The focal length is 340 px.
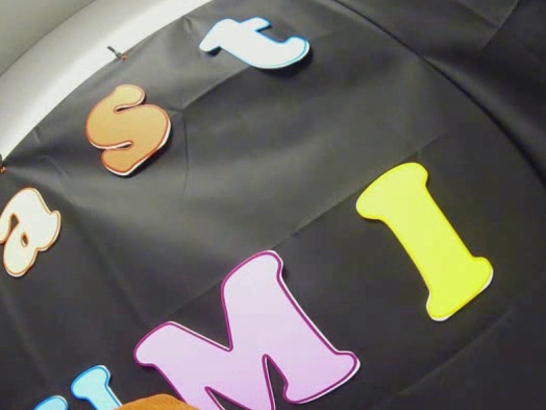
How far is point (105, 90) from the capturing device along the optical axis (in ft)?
2.665

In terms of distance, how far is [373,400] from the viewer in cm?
47.4

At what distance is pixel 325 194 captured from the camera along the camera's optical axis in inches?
24.16

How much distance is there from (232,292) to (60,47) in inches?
78.26

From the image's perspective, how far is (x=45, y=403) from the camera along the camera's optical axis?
51.6cm

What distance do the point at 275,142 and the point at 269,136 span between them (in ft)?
0.072

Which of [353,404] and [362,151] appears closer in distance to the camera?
[353,404]

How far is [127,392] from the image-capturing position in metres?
0.517

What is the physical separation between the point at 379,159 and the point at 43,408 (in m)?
0.992

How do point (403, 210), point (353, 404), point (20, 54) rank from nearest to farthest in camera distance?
point (353, 404) < point (403, 210) < point (20, 54)

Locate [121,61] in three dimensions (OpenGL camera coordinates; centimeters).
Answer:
(-40.9, 52.3, -85.3)

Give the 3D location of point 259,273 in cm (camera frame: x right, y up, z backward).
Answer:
(-2.1, -13.4, -56.8)

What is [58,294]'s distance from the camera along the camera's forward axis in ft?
2.008

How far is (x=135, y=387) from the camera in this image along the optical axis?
1.709 feet

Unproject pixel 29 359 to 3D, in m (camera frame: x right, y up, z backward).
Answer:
(-0.581, -0.398, -0.561)

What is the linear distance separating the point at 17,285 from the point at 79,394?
36.0 centimetres

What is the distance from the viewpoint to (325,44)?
0.761m

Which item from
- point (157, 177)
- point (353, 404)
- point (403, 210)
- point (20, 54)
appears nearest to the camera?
point (353, 404)

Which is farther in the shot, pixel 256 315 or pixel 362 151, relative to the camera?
pixel 362 151

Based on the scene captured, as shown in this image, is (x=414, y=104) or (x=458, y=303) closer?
(x=458, y=303)

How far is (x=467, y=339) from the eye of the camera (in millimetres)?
494

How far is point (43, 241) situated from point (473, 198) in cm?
95.9

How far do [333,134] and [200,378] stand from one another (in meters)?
0.589
